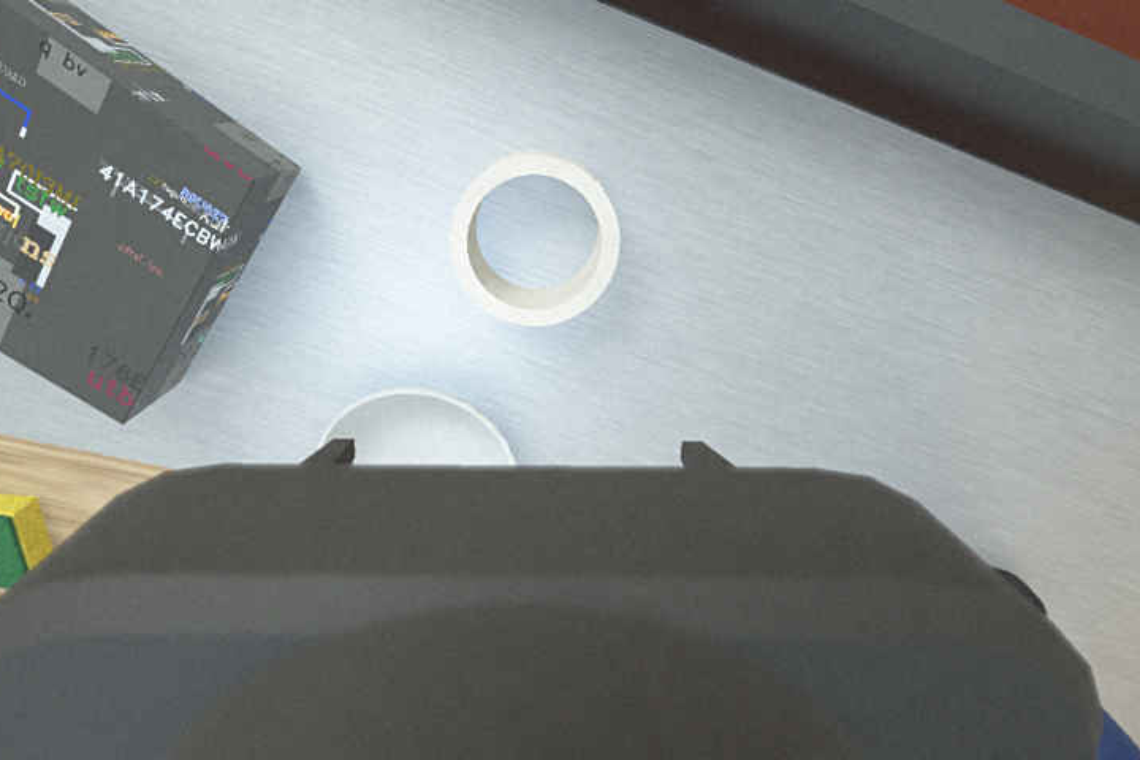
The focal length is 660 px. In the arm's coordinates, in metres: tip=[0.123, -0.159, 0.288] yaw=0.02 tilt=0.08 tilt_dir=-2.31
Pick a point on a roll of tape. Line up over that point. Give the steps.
Roll of tape: at (516, 296)
Where the gripper would land: (544, 221)
Error right in the image ≈ -0.016 m
Error up in the image ≈ -0.042 m
Image right, in the arm's axes = (cos(yaw), sin(yaw)) = (cos(0.02), sin(0.02)) = (1.000, 0.020)
Image up, in the arm's axes = (-sin(yaw), cos(yaw)) = (-0.020, 1.000)
Move = error right × image right + error up × image up = -0.016 × (1.000, 0.020) + (-0.042) × (-0.020, 1.000) = (-0.015, -0.042) m
Goal = tip + move = (0.123, -0.159) + (-0.015, -0.042) = (0.108, -0.201) m
Length of the move = √((-0.015)² + (-0.042)²) = 0.045 m
Lined up before the move (within 0.02 m)? 0.045 ≥ 0.02, so no
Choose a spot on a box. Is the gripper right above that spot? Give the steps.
Box: at (49, 190)
Where the gripper would land: (544, 221)
Error right in the image ≈ -0.263 m
Error up in the image ≈ 0.023 m
Image right, in the arm's axes = (cos(yaw), sin(yaw)) = (cos(0.02), sin(0.02)) = (1.000, 0.020)
Image up, in the arm's axes = (-sin(yaw), cos(yaw)) = (-0.020, 1.000)
Move = error right × image right + error up × image up = -0.263 × (1.000, 0.020) + 0.023 × (-0.020, 1.000) = (-0.263, 0.018) m
Goal = tip + move = (0.123, -0.159) + (-0.263, 0.018) = (-0.140, -0.141) m
Length of the move = √((-0.263)² + 0.018²) = 0.264 m
Lined up (within 0.02 m)? 0.264 ≥ 0.02, so no
